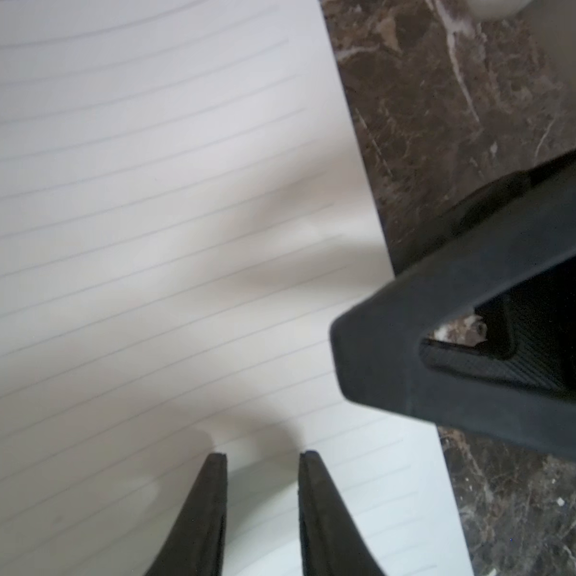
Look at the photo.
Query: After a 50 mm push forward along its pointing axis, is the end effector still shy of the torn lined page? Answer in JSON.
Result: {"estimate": false}
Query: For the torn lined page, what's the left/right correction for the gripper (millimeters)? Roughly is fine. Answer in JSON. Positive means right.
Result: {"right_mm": -48}
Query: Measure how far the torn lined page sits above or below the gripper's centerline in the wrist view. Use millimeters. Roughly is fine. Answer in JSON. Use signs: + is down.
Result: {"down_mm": -56}
